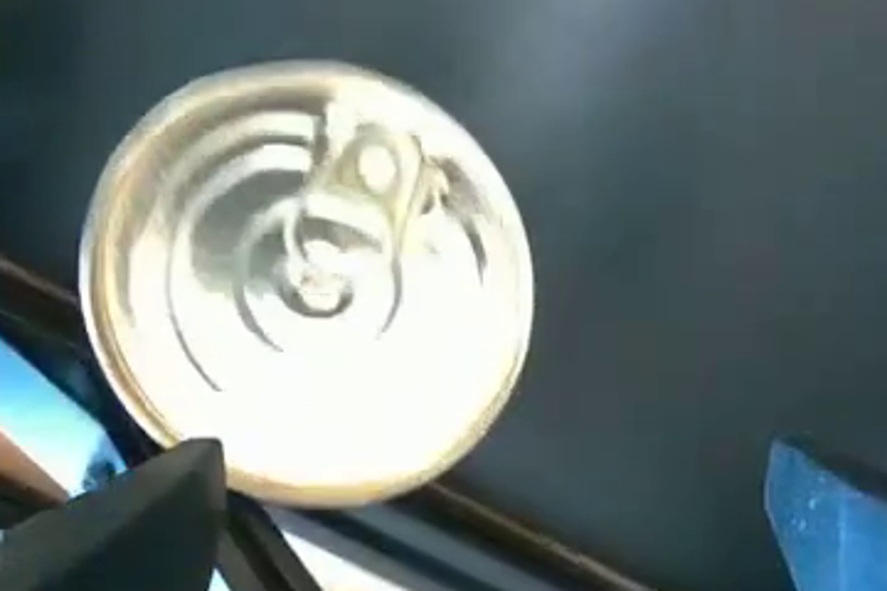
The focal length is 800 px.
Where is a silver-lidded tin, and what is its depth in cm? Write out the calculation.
Position in the image: (309, 252)
Endpoints: (82, 284), (530, 284)
Apparent span = 530 - 82 = 448 px
Real span ≈ 8.5 cm
Depth = focal length × real span / apparent span = 800 × 8.5 / 448 = 15.2 cm
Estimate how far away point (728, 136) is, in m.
0.184
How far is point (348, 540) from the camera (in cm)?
20.4
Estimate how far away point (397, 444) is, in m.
0.160
